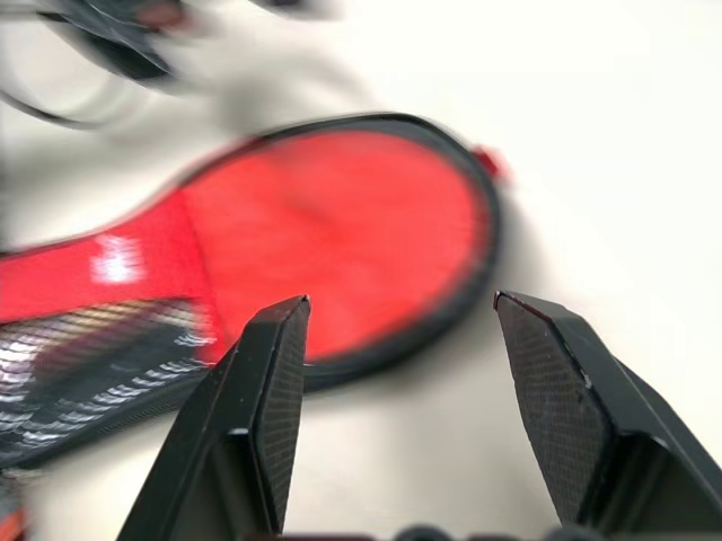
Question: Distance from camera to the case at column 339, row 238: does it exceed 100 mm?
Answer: Yes

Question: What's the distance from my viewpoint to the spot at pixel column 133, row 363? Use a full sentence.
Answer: The estimated depth of the spot at pixel column 133, row 363 from the camera is 189 mm.

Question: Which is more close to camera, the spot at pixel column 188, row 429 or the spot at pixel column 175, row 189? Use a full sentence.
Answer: The spot at pixel column 188, row 429 and the spot at pixel column 175, row 189 differ in depth, and the closer of them is the spot at pixel column 188, row 429.

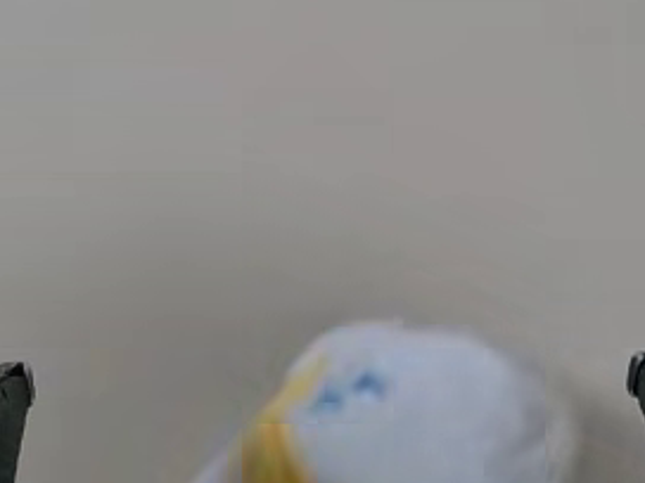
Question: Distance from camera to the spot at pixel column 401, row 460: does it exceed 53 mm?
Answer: Yes

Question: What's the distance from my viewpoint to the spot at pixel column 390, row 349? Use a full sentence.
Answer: The estimated depth of the spot at pixel column 390, row 349 from the camera is 144 mm.

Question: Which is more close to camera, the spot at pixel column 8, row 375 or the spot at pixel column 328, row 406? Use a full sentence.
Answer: The spot at pixel column 8, row 375 and the spot at pixel column 328, row 406 differ in depth, and the closer of them is the spot at pixel column 8, row 375.

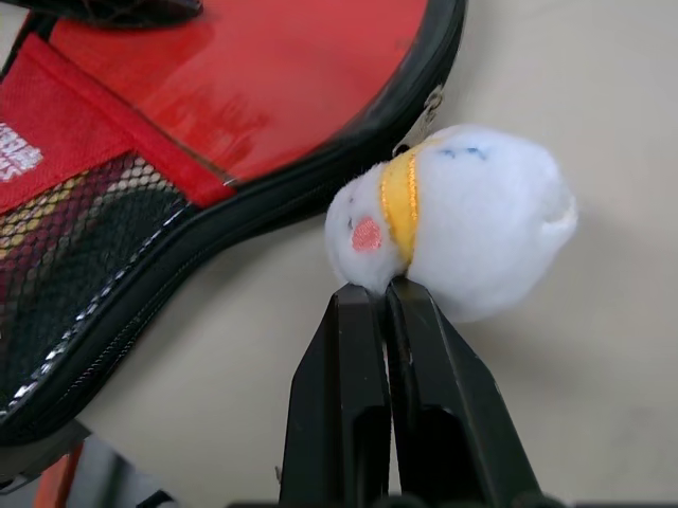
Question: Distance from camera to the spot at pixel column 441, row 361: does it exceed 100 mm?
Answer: No

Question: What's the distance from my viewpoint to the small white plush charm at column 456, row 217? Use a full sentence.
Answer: The estimated depth of the small white plush charm at column 456, row 217 from the camera is 85 mm.

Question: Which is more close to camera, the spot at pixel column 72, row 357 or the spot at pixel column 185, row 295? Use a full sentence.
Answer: The spot at pixel column 72, row 357 and the spot at pixel column 185, row 295 differ in depth, and the closer of them is the spot at pixel column 72, row 357.

